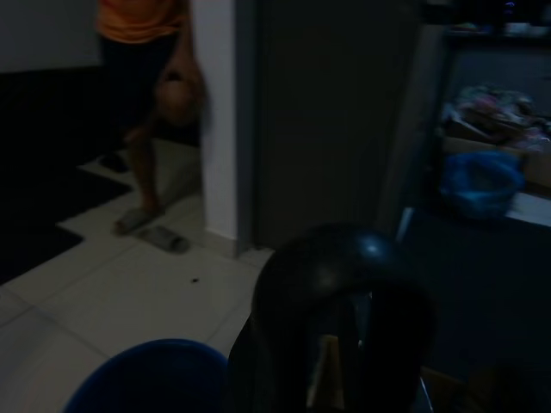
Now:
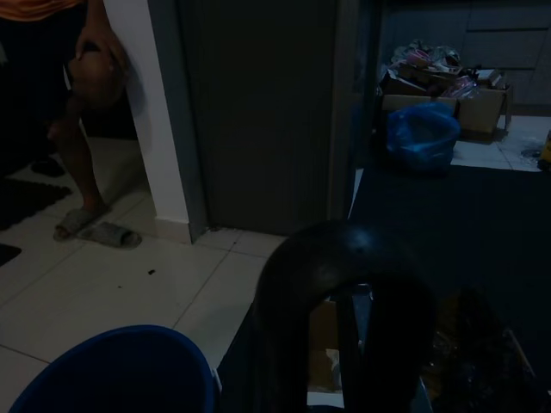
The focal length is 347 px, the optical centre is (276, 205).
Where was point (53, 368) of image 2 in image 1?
[106, 367]
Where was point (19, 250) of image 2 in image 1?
[81, 239]
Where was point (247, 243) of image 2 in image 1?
hidden
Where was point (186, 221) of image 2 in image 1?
[233, 238]
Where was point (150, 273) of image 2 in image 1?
[193, 281]
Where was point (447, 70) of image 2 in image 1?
[516, 119]
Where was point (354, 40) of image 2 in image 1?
[423, 92]
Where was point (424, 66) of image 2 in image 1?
[492, 113]
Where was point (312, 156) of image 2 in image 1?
[364, 195]
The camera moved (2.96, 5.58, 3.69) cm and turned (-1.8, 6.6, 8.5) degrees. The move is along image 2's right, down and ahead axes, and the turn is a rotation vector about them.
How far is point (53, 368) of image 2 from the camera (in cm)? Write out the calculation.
Match in image 1: (106, 367)
Lens distortion: small
Without the rotation = (106, 367) rotated by (1.8, -6.6, -8.5) degrees = (84, 391)
Shift in x = 84 - 53 = 31 px
Pixels from centre = 84 - 276 = -192 px
Depth = (focal length * move right - pixels from centre * move ahead) / shift = (347 * 2.96 - (-192) * 3.69) / 31 = (1027.12 - (-708.48)) / 31 = 1735.6 / 31 = 56.0 cm
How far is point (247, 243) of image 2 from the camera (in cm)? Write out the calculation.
Match in image 1: hidden, so can't triangulate
Depth by eye ≈ 125.9 cm
